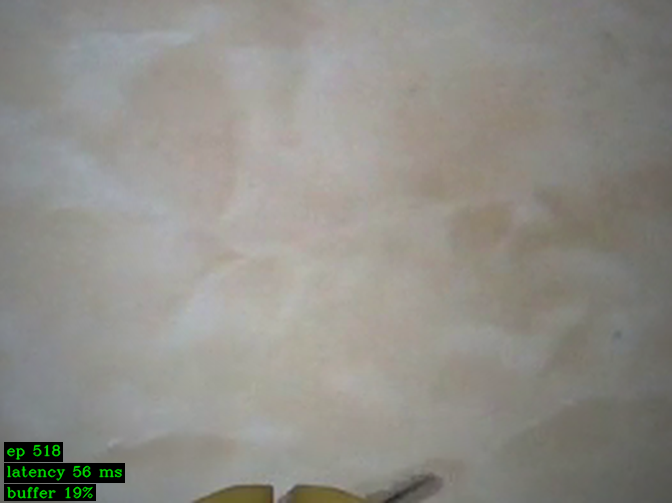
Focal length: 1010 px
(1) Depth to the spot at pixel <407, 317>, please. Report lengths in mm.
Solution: 160
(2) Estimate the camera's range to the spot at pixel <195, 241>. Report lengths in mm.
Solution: 159
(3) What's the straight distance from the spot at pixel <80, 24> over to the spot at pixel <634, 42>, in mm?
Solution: 86
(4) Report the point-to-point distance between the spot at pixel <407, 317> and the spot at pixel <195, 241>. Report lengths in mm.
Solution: 35
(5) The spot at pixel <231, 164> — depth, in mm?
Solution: 157
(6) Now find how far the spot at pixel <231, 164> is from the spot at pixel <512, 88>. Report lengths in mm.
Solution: 45
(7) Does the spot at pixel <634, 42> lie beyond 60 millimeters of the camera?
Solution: Yep.
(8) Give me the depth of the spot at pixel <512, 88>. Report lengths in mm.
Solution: 155
